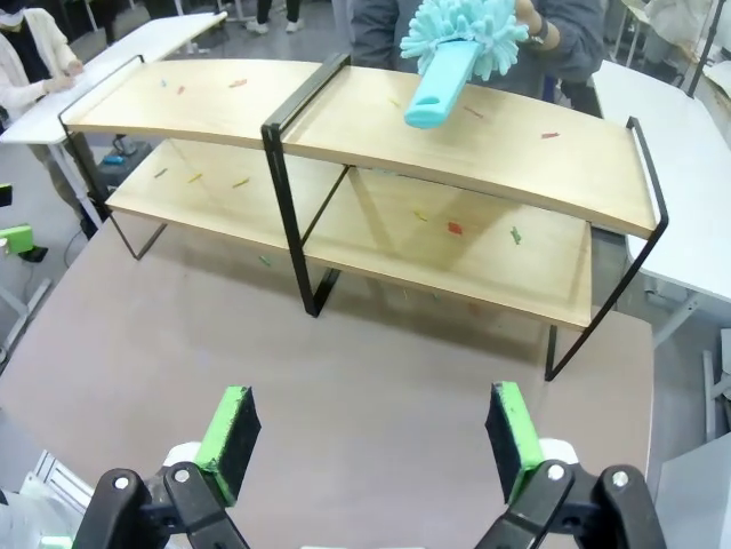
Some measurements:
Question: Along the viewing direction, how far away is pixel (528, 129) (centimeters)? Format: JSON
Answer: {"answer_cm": 41.4}

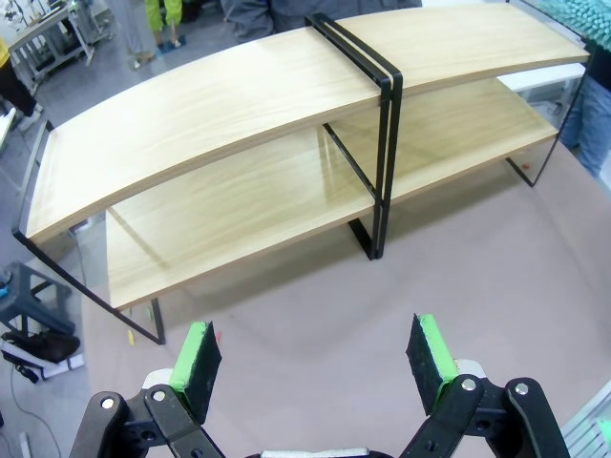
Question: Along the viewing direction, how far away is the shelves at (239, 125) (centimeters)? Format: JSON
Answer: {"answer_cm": 31.8}

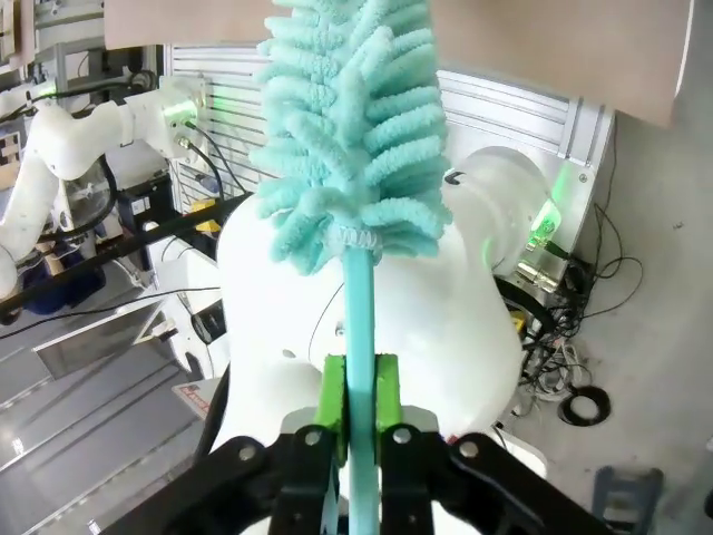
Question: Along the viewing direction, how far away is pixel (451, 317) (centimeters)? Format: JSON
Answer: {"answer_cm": 25.7}

